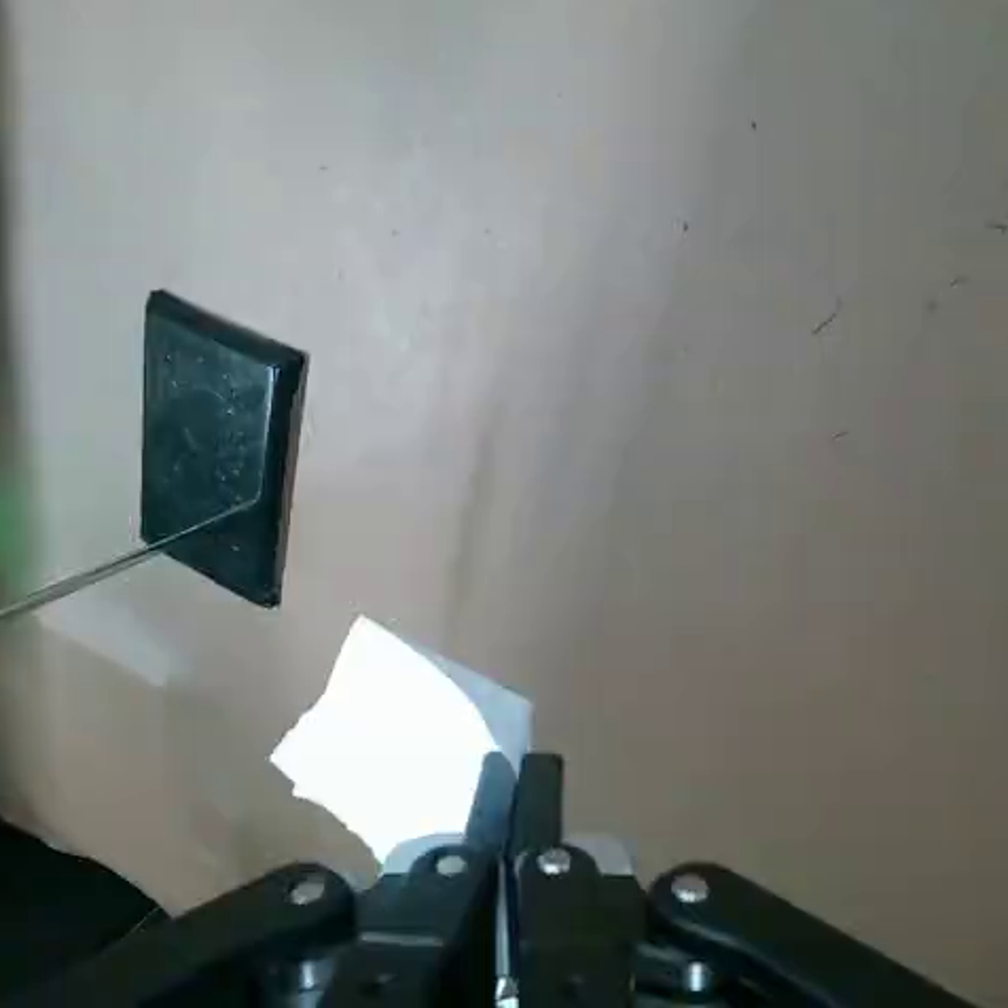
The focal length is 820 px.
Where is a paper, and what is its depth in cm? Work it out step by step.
Position in the image: (403, 727)
Edges: (352, 828), (456, 663)
Size in the image = √((456 - 352)² + (828 - 663)²) = 195 px
Actual size ≈ 4.1 cm
Distance = focal length · actual size / size in the image = 820 · 4.1 / 195 = 17.2 cm
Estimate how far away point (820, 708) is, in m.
0.47
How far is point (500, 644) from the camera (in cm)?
55.6
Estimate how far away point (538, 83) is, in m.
0.42
